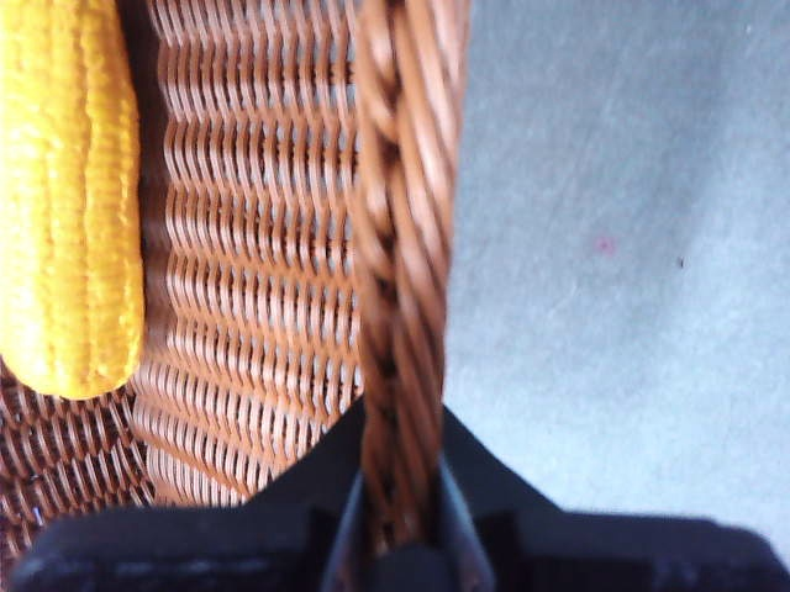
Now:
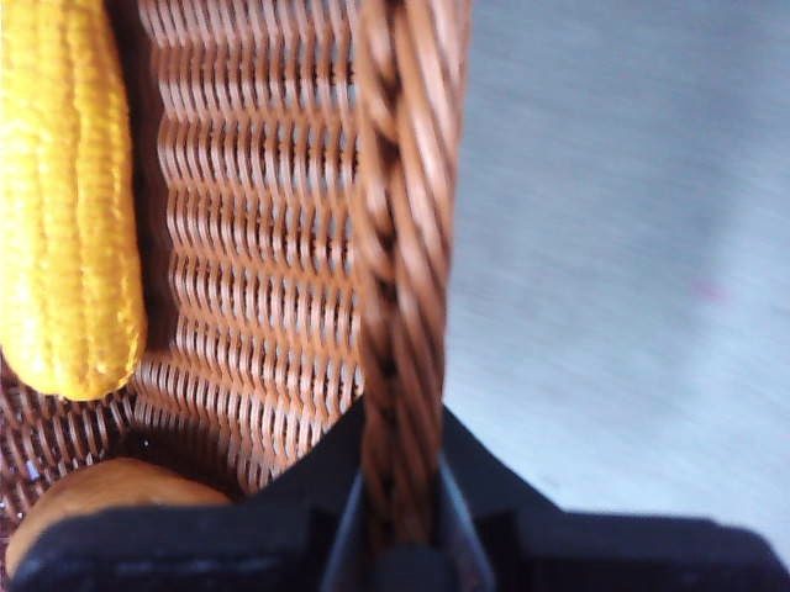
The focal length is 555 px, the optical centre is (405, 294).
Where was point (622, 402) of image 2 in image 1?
[544, 361]
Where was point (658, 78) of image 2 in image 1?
[548, 43]
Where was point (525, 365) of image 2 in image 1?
[451, 334]
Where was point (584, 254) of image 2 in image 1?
[495, 221]
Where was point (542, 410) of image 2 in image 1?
[471, 375]
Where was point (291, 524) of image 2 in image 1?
on the gripper
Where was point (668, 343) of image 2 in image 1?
[581, 300]
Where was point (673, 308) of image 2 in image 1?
[582, 266]
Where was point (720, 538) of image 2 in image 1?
on the gripper
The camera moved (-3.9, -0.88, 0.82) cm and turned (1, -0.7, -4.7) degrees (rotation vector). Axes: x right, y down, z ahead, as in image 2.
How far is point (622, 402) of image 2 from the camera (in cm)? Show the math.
In image 1: (544, 361)
Lens distortion: small
Without the rotation = (544, 361) rotated by (-1, 0.7, 4.7) degrees = (545, 383)
Parallax in x = 545 - 622 = -77 px
Pixels from centre = 545 - 405 = 140 px
Depth = (focal length * move right - pixels from centre * move ahead) / parallax = (555 * (-3.9) - 140 * 0.82) / (-77) = (-2164.5 - 114.8) / (-77) = -2279.3 / (-77) = 29.6 cm
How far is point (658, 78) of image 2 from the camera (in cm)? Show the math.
In image 1: (548, 43)
Lens distortion: small
Without the rotation = (548, 43) rotated by (-1, 0.7, 4.7) degrees = (574, 66)
Parallax in x = 574 - 658 = -84 px
Pixels from centre = 574 - 405 = 169 px
Depth = (focal length * move right - pixels from centre * move ahead) / parallax = (555 * (-3.9) - 169 * 0.82) / (-84) = (-2164.5 - 138.58) / (-84) = -2303.08 / (-84) = 27.4 cm
